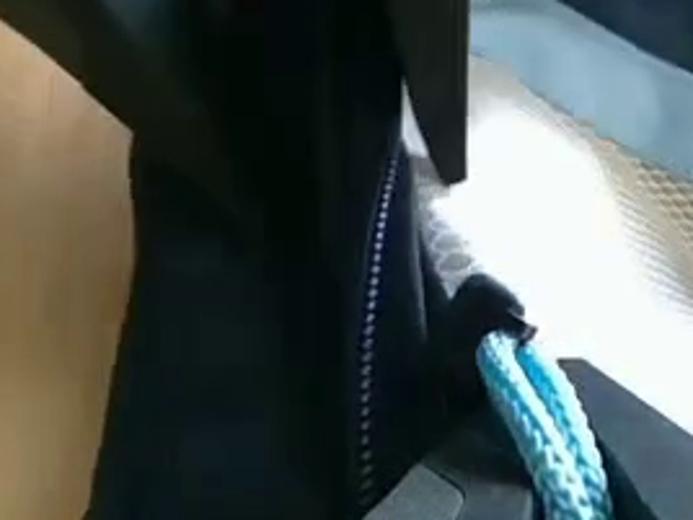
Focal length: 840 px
### From where the camera sits, does the surface at (321, 78) lie nearer than the surface at (603, 438)? Reply YES or NO.
NO

### Say the depth of the surface at (639, 203). In cm, please. Use a full sentence.
Along the camera's viewing axis, the surface at (639, 203) is 21.2 cm out.

### Given the surface at (642, 68) and the surface at (63, 459), return the one farther from the camera. Use a full sentence.
Of the surface at (642, 68) and the surface at (63, 459), the more remote from the camera is the surface at (642, 68).

### how far away is the surface at (536, 371) from the camera in this shot
In cm, please. Use a full sentence.
The camera sees the surface at (536, 371) at a depth of 9.2 cm.

### i need the depth for the surface at (477, 492)
In cm, please. Use a full sentence.
The depth of the surface at (477, 492) is 6.8 cm.

### Let me check the distance from the surface at (321, 78) to the surface at (63, 459). In cm, please. Use a full sentence.
Measured in 3D, the distance from the surface at (321, 78) to the surface at (63, 459) is 9.6 cm.

